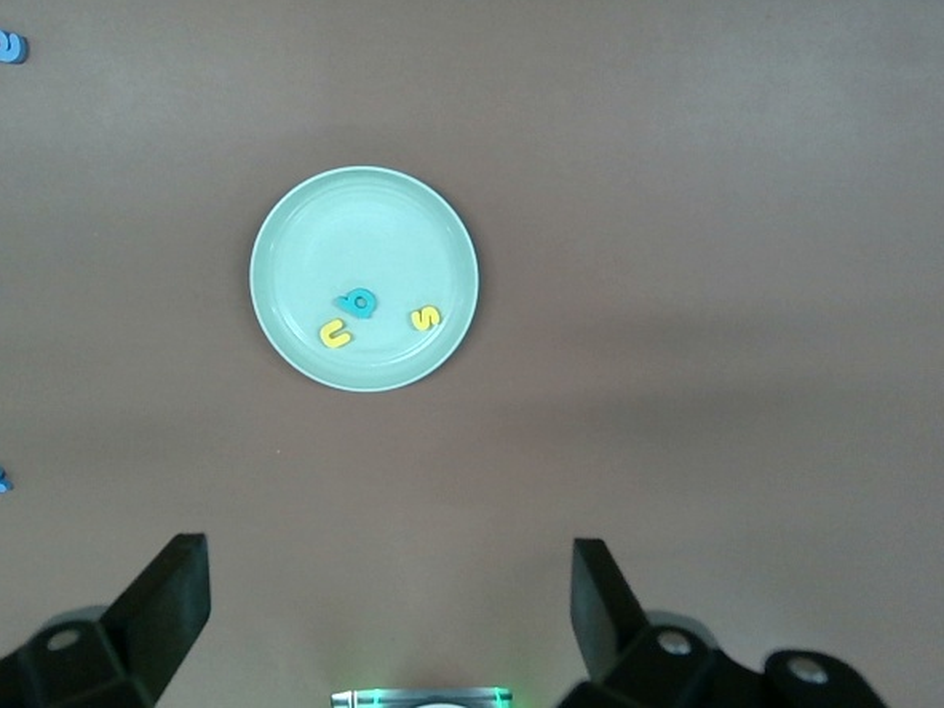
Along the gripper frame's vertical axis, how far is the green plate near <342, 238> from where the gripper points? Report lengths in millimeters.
It's 92 millimeters up in the gripper's frame.

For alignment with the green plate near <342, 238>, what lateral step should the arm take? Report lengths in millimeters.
That's 69 millimeters to the left.

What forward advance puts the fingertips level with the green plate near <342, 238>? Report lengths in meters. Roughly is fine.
Something like 0.40 meters.

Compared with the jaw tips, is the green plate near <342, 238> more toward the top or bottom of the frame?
The green plate near <342, 238> is closer to the top edge than the jaw tips.

